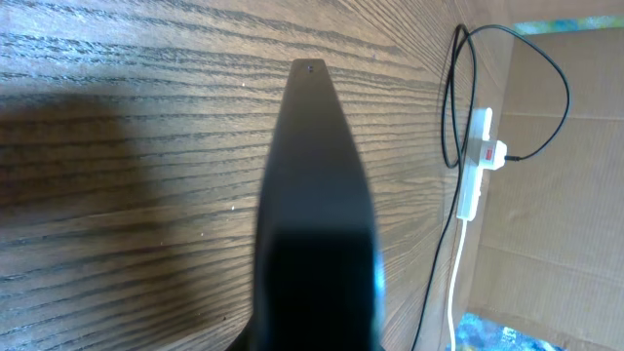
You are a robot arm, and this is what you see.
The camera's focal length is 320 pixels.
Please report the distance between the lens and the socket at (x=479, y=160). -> 55.2 centimeters.
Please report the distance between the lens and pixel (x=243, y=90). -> 14.7 centimeters.
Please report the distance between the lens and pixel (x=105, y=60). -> 10.1 centimeters.
